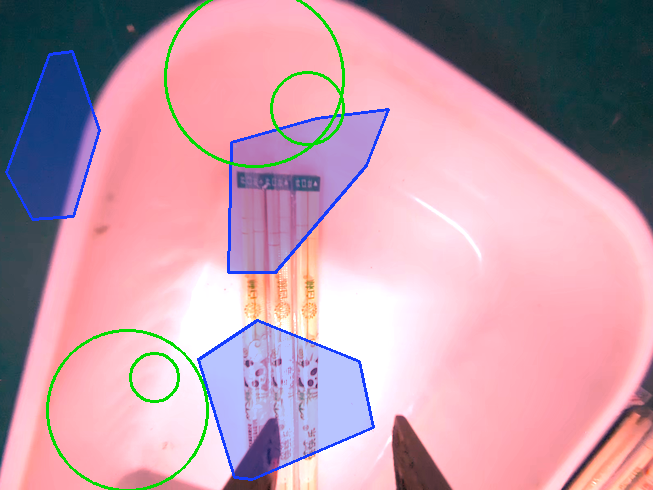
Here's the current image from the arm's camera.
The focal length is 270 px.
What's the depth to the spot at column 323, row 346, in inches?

~5.7 inches.

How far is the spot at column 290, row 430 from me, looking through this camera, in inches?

~6.0 inches.

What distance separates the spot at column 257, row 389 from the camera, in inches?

~5.7 inches.

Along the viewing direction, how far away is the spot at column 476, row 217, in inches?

~5.0 inches.

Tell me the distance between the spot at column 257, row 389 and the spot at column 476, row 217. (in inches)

~5.4 inches.

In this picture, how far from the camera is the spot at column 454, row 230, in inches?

~5.1 inches.

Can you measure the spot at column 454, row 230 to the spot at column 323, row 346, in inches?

~3.4 inches.

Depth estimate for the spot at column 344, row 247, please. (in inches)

~5.2 inches.

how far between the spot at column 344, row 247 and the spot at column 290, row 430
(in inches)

~4.0 inches.

